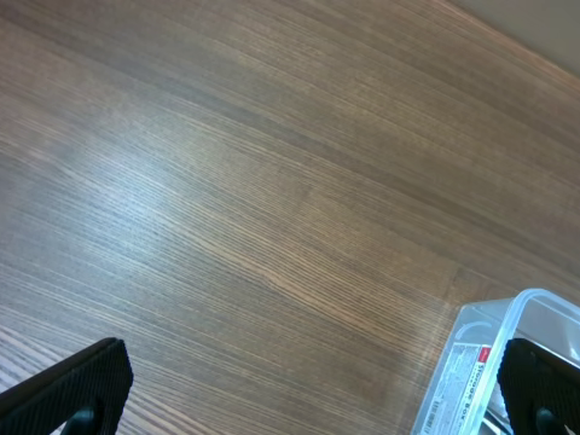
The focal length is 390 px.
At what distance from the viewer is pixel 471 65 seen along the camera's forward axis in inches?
16.68

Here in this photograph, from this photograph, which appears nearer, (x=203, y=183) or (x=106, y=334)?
(x=106, y=334)

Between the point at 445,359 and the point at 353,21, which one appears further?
the point at 353,21

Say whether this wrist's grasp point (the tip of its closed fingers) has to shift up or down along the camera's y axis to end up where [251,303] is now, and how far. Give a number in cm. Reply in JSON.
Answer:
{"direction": "down", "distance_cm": 4.1}

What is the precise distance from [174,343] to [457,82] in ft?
1.264

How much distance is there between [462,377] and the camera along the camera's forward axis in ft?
0.959

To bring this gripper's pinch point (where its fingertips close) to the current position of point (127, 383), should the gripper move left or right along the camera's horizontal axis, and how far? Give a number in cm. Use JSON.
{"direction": "left", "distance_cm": 4.6}

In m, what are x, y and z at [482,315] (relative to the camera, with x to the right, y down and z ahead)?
(0.158, 0.081, 0.309)

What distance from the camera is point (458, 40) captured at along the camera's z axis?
42.9 centimetres

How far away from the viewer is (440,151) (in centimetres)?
39.6

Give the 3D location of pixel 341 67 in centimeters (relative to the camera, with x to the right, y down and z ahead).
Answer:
(5.4, -15.6, 40.5)

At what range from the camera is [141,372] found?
32.4 centimetres

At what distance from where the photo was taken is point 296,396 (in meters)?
0.331

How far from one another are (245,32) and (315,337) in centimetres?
30.7

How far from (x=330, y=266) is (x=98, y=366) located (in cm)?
28.4

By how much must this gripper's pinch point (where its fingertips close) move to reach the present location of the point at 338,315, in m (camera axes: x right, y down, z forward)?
(0.038, 0.054, 0.255)

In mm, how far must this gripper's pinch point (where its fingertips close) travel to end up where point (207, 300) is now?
260

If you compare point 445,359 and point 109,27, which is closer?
point 445,359

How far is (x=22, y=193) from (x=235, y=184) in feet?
0.580

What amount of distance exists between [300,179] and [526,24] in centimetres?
32.1

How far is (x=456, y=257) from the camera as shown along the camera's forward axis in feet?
1.223

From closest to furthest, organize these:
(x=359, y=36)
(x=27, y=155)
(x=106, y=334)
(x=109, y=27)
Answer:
(x=106, y=334)
(x=27, y=155)
(x=109, y=27)
(x=359, y=36)

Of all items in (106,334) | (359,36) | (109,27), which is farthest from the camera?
(359,36)

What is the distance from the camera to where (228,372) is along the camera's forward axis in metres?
0.330

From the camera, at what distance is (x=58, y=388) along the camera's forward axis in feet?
0.240

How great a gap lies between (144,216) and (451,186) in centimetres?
29.5

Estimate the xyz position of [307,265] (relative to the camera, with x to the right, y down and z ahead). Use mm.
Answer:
(16, 43, 357)
